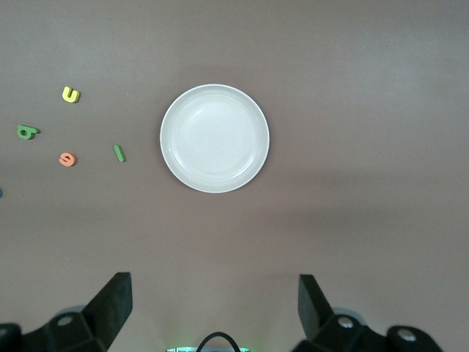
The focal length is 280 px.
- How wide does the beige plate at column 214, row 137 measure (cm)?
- 20.0 centimeters
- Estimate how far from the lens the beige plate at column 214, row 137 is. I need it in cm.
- 53.6 centimeters
